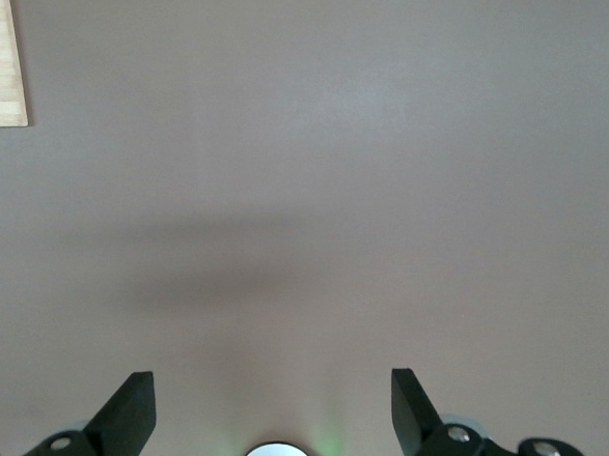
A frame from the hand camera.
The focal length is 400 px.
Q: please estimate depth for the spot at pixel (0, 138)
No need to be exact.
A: Around 63 cm
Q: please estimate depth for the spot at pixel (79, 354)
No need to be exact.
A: Around 70 cm
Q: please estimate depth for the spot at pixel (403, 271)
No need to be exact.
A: Around 67 cm
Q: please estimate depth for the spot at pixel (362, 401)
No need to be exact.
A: Around 72 cm
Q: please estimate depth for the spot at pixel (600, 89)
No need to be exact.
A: Around 62 cm
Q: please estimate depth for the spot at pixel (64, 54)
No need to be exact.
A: Around 61 cm
